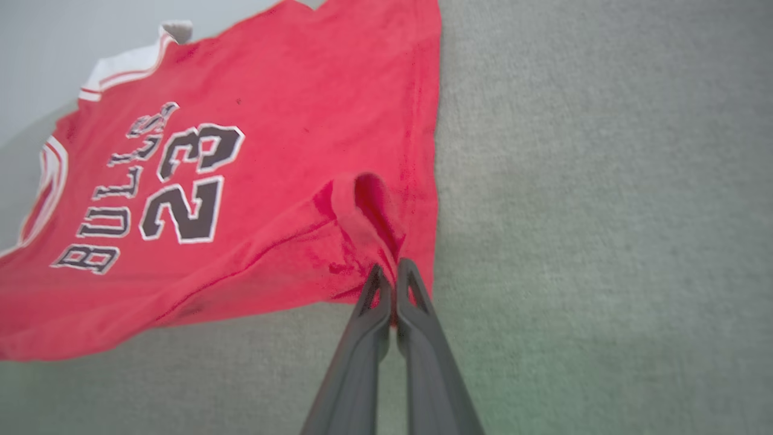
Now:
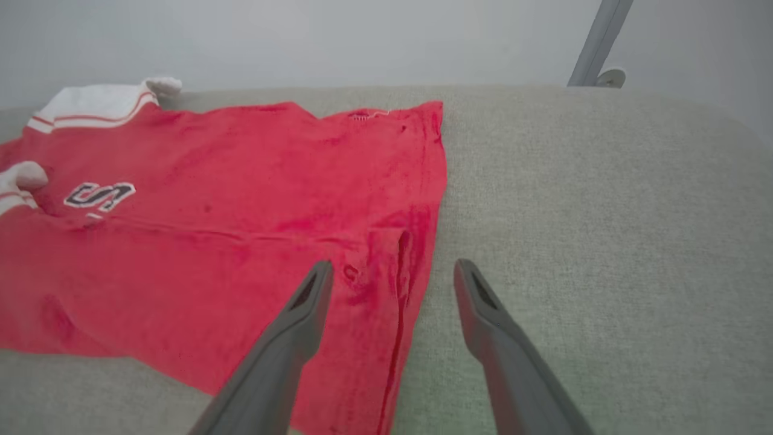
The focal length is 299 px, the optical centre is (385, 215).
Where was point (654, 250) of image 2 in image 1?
[655, 21]
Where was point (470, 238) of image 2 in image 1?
[468, 59]
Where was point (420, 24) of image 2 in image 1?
out of view
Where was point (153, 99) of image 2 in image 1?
[173, 39]
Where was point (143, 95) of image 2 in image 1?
[164, 39]
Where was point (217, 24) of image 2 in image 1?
out of view
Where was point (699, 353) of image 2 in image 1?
[710, 93]
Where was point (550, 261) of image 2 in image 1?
[548, 55]
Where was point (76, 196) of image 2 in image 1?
[132, 129]
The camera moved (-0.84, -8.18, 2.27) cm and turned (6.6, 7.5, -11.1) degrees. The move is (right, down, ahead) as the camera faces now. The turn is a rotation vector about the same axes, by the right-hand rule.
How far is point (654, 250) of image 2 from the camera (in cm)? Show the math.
Same point in image 1: (655, 21)
Lens distortion: too large to triangulate
Depth by eye ~ 16.9 cm
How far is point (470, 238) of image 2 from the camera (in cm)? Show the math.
Same point in image 1: (468, 59)
Lens distortion: small
Without the rotation = (468, 59) rotated by (-6.6, -7.5, 11.1) degrees = (447, 118)
Parallax in y = 118 - 238 = -120 px
Pixels from centre = 118 - 215 = -97 px
Depth = (focal length * move down - pixels from centre * move ahead) / parallax = (299 * (-8.18) - (-97) * 2.27) / (-120) = (-2445.82 - (-220.19)) / (-120) = -2225.63 / (-120) = 18.5 cm
